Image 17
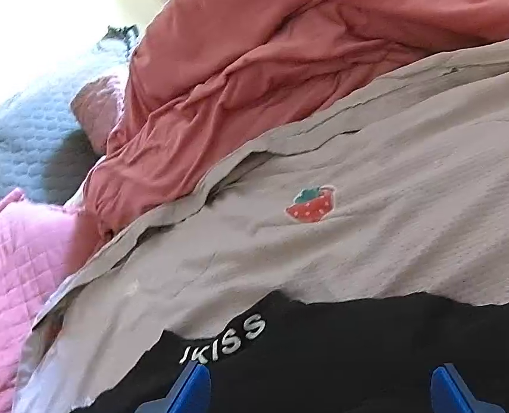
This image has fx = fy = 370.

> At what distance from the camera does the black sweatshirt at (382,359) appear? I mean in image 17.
roughly 7.3 inches
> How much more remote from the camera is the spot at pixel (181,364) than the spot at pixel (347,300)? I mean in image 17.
roughly 2.0 inches
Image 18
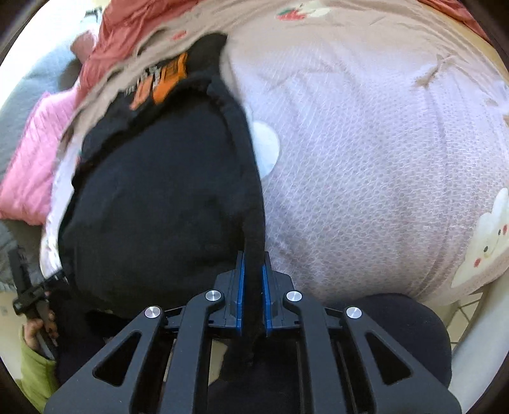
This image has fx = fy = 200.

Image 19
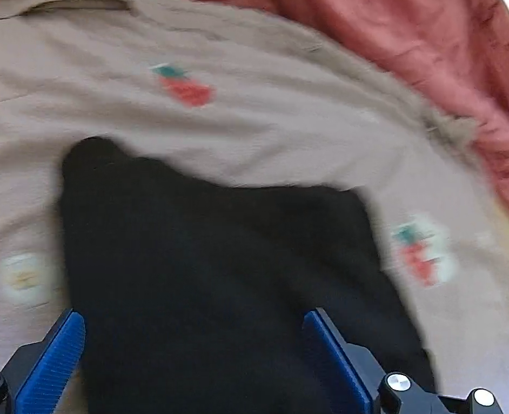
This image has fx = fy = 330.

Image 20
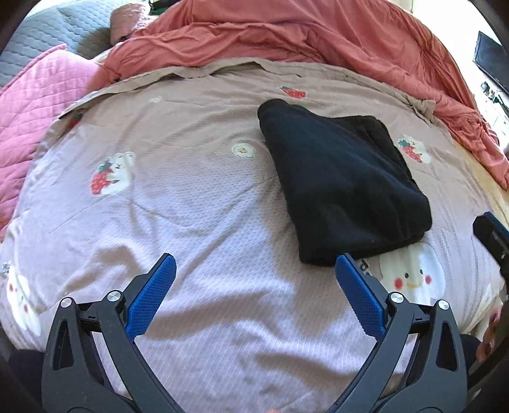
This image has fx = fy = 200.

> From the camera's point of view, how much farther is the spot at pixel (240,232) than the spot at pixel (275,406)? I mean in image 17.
roughly 8.2 inches
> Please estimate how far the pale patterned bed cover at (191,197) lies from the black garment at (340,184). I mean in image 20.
roughly 6.5 inches
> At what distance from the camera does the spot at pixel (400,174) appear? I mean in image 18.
roughly 4.0 inches
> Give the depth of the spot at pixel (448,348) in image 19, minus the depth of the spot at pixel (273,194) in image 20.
1.6 inches
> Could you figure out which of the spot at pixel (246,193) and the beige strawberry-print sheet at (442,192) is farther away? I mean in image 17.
the spot at pixel (246,193)
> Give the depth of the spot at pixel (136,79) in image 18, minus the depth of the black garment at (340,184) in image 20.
5.5 inches
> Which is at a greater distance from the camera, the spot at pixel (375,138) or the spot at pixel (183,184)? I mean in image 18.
the spot at pixel (183,184)
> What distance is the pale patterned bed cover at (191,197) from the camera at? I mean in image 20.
roughly 8.9 inches
